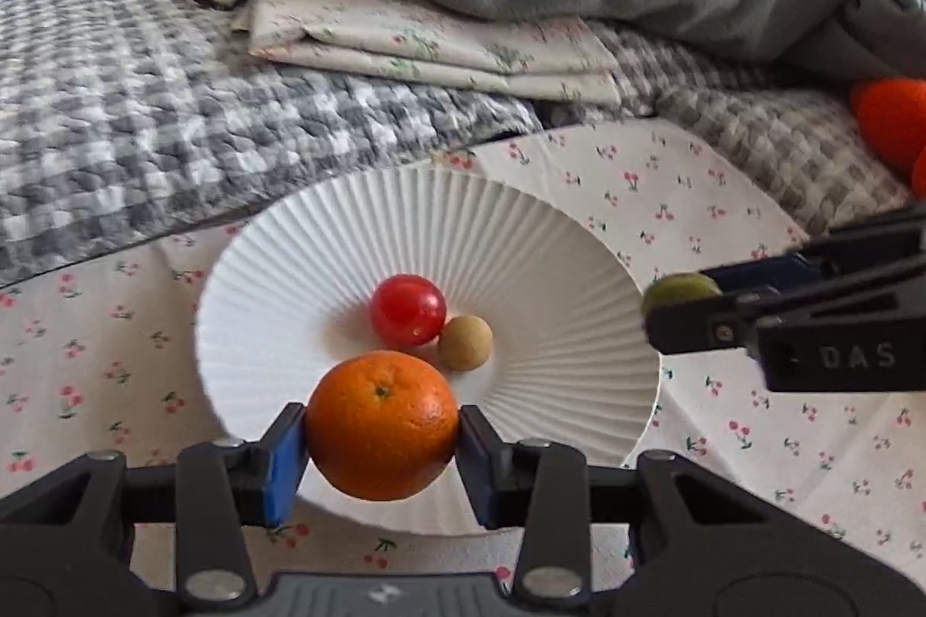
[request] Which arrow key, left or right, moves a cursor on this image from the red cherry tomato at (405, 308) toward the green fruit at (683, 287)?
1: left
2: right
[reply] 2
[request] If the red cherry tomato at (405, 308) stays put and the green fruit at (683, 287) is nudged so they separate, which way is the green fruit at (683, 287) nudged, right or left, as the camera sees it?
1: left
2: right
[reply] 2
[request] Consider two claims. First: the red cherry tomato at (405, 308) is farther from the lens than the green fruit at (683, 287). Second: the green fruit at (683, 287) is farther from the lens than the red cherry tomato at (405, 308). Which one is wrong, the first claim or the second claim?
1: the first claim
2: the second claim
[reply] 2
